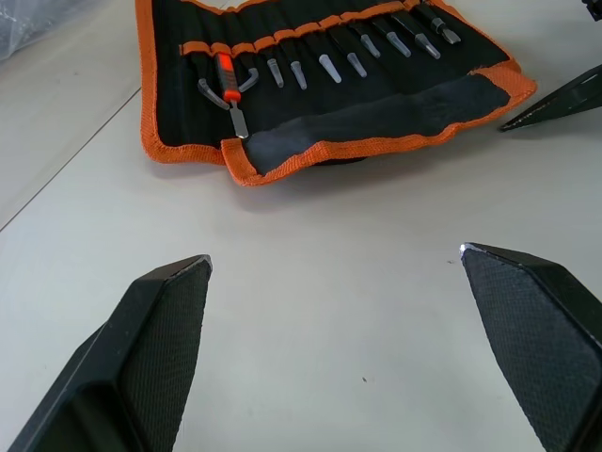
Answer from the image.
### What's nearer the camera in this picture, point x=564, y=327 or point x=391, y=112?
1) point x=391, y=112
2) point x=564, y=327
2

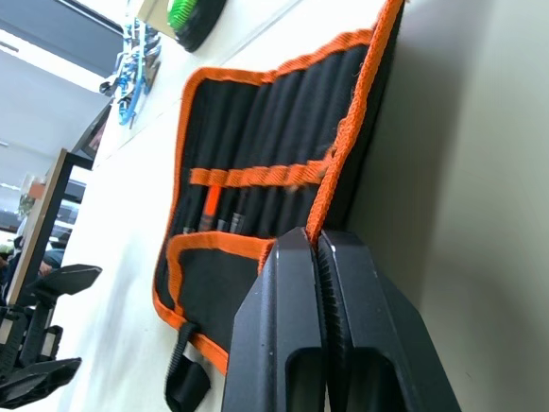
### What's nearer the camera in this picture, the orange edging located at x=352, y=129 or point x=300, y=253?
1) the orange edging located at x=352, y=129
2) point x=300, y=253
2

